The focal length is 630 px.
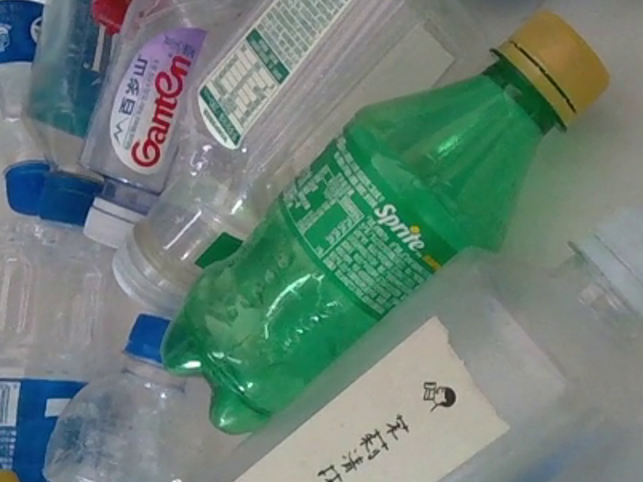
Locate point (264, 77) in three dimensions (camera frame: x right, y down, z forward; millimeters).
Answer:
(-19, -53, 210)

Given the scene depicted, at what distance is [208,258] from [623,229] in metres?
0.146

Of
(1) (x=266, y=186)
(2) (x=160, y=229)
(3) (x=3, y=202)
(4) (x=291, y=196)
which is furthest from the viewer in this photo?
(3) (x=3, y=202)

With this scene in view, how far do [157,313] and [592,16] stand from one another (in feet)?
0.632

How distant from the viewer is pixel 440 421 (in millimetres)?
149

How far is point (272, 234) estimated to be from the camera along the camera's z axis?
0.191m

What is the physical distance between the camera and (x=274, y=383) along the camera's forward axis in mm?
194

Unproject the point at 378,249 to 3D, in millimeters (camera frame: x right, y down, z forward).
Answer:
(16, 2, 175)

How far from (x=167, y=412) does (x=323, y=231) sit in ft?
0.367

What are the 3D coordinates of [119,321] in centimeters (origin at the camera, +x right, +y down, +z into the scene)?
(-9.7, 3.9, 30.0)

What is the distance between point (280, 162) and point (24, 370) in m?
0.152

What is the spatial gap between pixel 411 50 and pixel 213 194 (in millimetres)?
84

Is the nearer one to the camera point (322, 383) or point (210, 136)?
point (322, 383)

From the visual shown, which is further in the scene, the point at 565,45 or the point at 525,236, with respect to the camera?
the point at 525,236

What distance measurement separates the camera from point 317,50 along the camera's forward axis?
0.656 feet

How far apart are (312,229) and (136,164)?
113mm

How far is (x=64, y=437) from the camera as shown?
23.8 centimetres

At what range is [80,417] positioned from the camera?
0.243 meters

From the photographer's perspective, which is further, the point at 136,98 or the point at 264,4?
the point at 136,98

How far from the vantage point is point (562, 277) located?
15.7 centimetres

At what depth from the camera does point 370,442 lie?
0.519ft

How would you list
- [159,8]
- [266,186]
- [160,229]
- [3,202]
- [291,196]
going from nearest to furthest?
[291,196], [266,186], [160,229], [159,8], [3,202]

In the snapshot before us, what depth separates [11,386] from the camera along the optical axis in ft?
0.861
